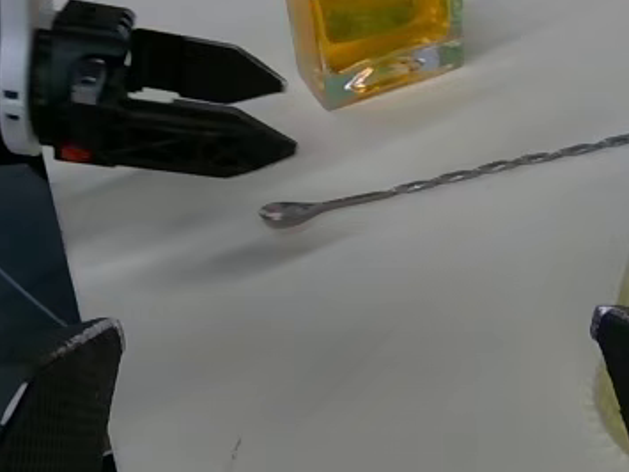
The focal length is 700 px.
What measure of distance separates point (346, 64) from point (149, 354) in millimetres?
198

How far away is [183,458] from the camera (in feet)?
0.827

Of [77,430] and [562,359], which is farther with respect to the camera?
[562,359]

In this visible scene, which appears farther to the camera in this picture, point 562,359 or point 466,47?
point 466,47

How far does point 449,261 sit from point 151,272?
0.137 m

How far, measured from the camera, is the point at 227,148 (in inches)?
10.93

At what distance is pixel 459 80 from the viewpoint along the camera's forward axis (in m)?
0.413

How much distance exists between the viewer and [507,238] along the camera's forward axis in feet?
1.036

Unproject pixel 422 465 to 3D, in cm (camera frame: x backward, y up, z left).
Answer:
(-24.1, -8.1, -3.8)

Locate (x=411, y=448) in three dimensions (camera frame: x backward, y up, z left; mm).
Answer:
(-246, -76, -35)

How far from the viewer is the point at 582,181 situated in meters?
0.337

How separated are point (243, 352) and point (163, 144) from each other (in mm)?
89

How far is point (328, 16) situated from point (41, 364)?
33.0cm

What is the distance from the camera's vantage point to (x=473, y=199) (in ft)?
1.106

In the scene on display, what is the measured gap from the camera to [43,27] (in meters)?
0.273

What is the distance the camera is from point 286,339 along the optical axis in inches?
11.34

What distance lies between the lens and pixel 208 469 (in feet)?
0.814

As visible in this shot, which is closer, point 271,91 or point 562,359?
point 562,359

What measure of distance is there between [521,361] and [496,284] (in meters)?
0.040

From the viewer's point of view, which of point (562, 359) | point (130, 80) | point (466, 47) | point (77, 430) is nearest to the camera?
point (77, 430)

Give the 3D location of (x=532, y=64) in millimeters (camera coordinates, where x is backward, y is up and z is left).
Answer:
(-415, 99, -126)

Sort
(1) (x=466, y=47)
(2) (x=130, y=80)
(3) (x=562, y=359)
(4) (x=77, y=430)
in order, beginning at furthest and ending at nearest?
1. (1) (x=466, y=47)
2. (2) (x=130, y=80)
3. (3) (x=562, y=359)
4. (4) (x=77, y=430)

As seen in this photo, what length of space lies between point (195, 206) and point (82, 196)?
67 millimetres
